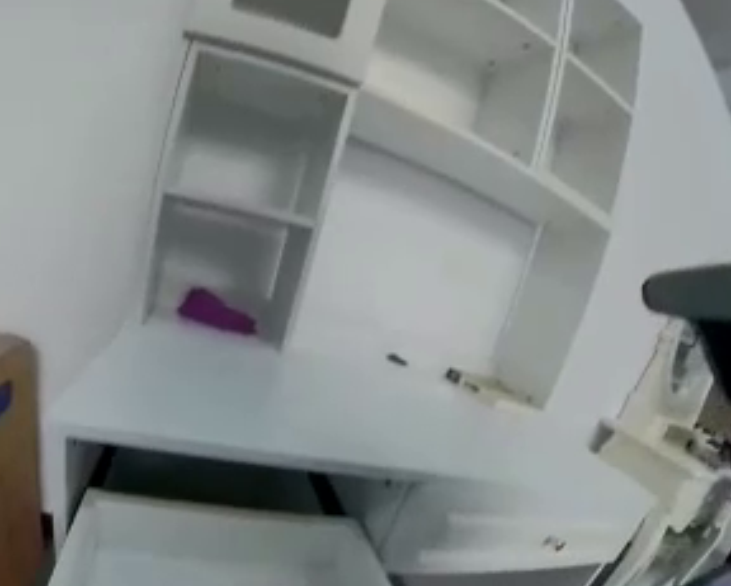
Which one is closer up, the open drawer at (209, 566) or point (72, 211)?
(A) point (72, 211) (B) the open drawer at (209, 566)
(B)
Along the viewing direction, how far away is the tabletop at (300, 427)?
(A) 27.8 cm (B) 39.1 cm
(B)
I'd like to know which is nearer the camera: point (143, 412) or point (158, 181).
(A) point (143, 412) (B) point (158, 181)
(A)
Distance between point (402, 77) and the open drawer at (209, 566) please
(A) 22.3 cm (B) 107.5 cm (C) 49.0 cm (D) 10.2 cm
(B)
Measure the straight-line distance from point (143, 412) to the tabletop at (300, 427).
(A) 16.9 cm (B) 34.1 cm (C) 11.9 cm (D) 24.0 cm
(A)
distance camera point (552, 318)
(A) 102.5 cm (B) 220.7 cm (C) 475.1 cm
(A)
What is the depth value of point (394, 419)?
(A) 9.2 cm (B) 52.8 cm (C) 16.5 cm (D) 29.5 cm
(B)
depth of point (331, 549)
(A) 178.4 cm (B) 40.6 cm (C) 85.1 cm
(B)
